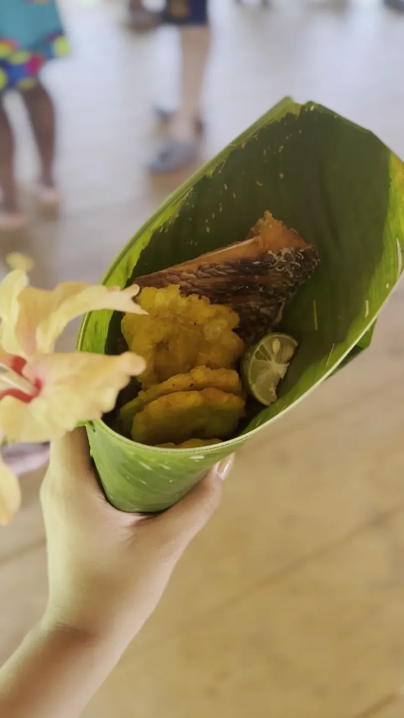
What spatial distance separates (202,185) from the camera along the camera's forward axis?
1.34 feet

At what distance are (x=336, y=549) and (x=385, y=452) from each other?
0.56ft

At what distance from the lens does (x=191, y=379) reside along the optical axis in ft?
1.11

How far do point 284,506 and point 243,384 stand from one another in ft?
1.43

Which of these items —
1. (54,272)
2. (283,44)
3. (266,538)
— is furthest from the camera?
(283,44)

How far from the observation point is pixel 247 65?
1.87 meters

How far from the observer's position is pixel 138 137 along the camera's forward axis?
153 cm

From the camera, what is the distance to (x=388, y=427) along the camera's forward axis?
0.88 metres

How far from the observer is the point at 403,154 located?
1.50 meters

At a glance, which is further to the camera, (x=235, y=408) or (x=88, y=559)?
(x=88, y=559)

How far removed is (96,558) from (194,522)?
84 millimetres

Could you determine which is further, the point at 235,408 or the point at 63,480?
the point at 63,480

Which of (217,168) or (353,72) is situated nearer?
(217,168)

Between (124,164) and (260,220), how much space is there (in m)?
1.13

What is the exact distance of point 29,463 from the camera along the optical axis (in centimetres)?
79

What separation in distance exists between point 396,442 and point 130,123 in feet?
3.77

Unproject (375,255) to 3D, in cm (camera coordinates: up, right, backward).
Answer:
(6, 11, -36)

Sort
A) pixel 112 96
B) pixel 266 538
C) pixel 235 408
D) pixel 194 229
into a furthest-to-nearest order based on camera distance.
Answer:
pixel 112 96 → pixel 266 538 → pixel 194 229 → pixel 235 408

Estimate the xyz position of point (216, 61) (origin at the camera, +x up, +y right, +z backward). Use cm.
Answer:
(94, 5, -186)

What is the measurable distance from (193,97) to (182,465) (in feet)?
4.54

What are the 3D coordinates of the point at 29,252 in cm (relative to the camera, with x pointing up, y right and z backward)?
(22, -35, -120)

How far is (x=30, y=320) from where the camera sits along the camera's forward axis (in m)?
0.26

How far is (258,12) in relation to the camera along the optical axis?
2179mm
